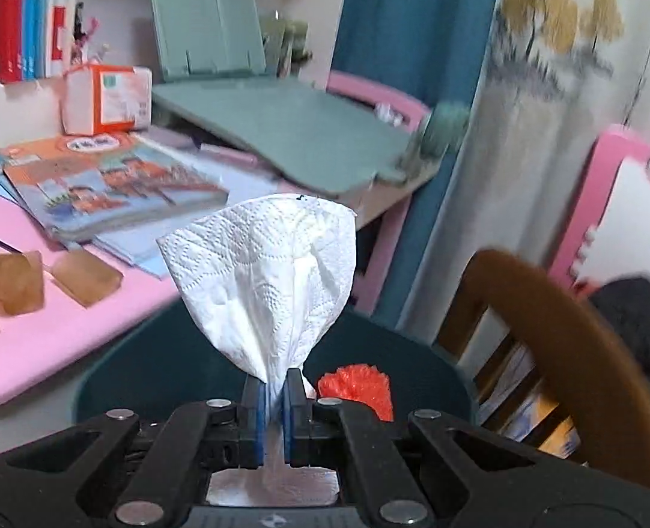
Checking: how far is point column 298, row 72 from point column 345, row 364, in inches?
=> Looks like 39.3 inches.
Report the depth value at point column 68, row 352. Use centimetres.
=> I'd say 23.6 centimetres.
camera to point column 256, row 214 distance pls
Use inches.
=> Depth: 4.8 inches.
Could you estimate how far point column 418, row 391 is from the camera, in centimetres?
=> The camera is 34.0 centimetres from point column 418, row 391.
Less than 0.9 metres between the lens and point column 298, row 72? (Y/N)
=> N
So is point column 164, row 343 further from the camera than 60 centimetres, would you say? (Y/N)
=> N
